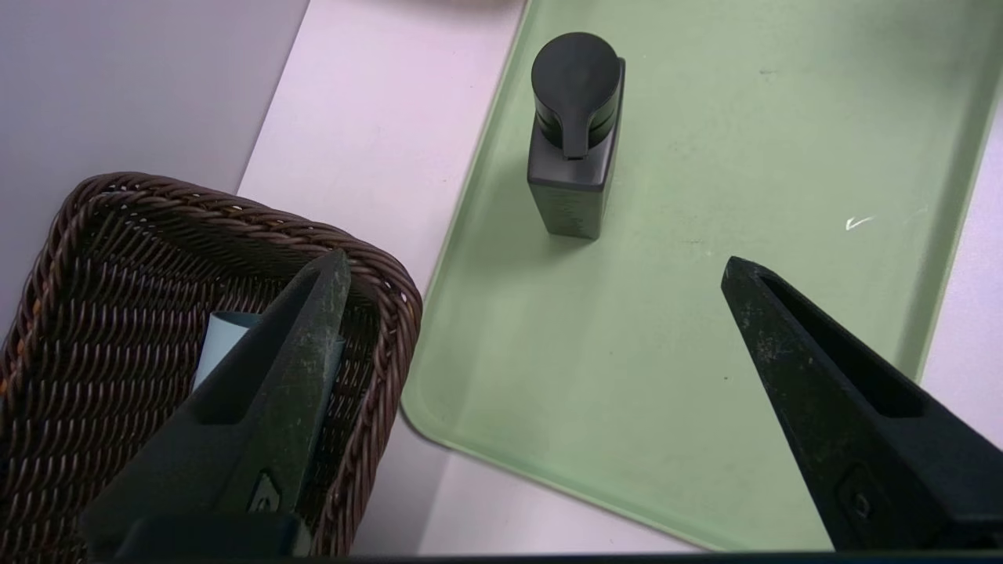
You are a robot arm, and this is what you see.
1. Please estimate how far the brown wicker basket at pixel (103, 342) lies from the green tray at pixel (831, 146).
roughly 0.431 m
